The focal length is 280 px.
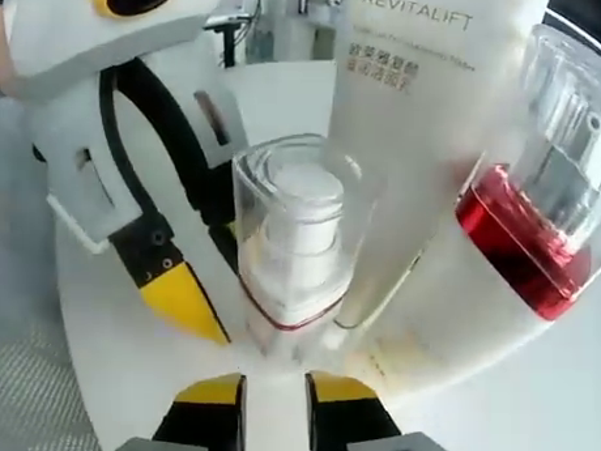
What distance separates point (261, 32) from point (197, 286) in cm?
436.1

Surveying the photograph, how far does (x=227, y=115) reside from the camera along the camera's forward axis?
11.1cm

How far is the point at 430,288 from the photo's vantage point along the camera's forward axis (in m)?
0.07

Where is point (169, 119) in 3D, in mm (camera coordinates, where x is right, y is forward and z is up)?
(-52, 99, 45)

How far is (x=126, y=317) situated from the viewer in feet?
0.47

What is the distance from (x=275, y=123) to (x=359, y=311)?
299 mm

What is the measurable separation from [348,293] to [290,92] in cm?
43.7

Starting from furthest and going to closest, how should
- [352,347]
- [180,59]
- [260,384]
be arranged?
1. [352,347]
2. [260,384]
3. [180,59]

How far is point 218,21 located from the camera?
47.6 centimetres

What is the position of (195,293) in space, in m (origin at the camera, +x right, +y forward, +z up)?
(-0.041, 0.100, -0.026)

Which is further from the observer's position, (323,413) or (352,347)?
(352,347)

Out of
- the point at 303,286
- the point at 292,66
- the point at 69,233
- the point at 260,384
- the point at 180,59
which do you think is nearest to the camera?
the point at 303,286

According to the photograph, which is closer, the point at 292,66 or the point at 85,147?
the point at 85,147

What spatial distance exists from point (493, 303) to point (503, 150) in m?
0.03

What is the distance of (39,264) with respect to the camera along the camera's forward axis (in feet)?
0.54

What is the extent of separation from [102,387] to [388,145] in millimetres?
182

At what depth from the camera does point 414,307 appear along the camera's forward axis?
2.96 inches

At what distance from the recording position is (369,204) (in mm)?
85

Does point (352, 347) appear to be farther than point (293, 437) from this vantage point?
Yes

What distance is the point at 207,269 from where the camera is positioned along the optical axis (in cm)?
17.8

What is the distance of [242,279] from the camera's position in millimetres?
82

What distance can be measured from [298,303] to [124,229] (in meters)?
0.07

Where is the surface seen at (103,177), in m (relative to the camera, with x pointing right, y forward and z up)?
(-0.068, 0.078, 0.019)
